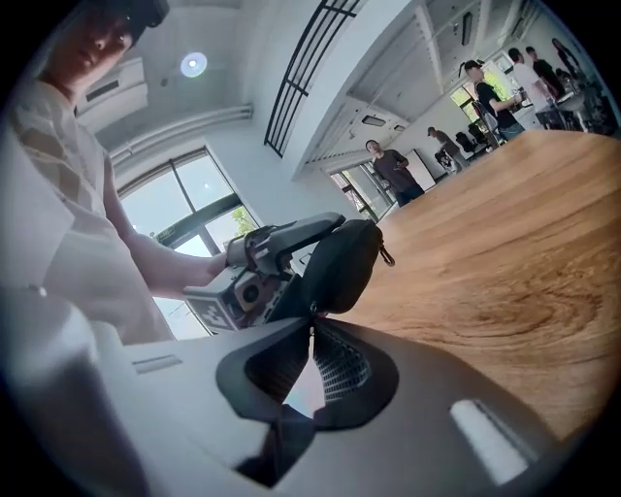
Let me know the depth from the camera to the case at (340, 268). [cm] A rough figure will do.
11 centimetres

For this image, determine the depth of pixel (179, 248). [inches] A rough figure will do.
82 inches

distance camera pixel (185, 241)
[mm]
2136 millimetres

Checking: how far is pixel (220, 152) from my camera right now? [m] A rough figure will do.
2.51 metres

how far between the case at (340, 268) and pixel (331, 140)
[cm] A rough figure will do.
361 centimetres

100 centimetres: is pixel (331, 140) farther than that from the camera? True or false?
True

